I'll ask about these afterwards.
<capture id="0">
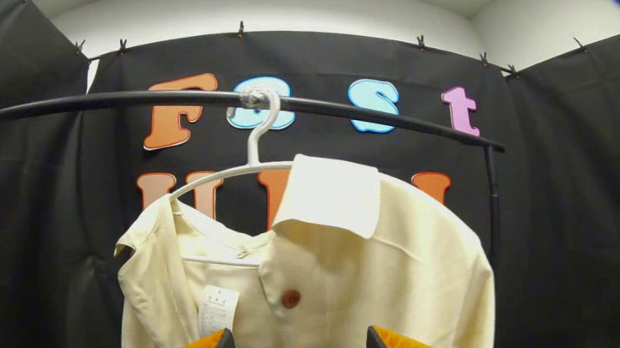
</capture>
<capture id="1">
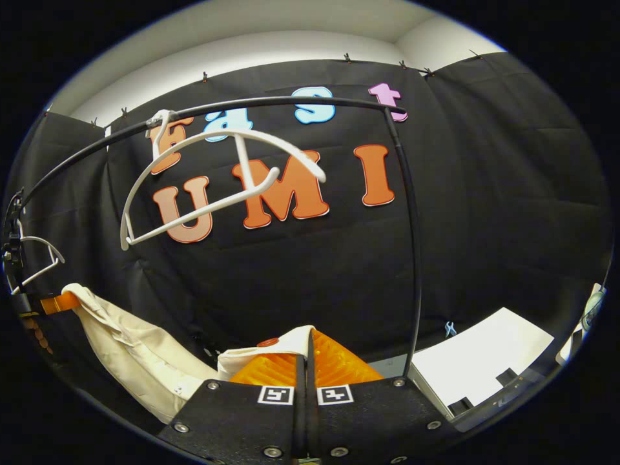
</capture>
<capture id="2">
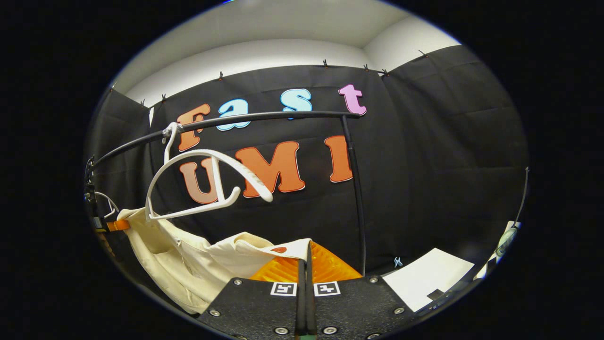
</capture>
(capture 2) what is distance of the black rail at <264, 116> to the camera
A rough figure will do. About 29 centimetres from the camera.
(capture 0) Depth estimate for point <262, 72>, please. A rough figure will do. It's roughly 103 centimetres from the lens.
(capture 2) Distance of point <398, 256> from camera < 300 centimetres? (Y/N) Y
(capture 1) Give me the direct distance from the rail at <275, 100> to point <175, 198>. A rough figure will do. Roughly 83 centimetres.
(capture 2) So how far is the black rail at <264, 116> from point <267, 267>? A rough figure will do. Approximately 30 centimetres.
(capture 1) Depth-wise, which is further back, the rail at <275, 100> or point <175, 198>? It would be point <175, 198>.
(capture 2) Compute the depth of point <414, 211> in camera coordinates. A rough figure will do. Roughly 95 centimetres.
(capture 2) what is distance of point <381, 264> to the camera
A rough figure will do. It's 103 centimetres away.
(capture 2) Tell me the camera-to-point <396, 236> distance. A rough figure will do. It's about 102 centimetres away.
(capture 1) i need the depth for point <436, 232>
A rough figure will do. I'd estimate 98 centimetres.
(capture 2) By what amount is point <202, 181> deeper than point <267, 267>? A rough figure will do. That's about 74 centimetres.
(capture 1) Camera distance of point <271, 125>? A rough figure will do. Close to 82 centimetres.
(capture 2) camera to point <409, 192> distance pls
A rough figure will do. Roughly 101 centimetres from the viewpoint.
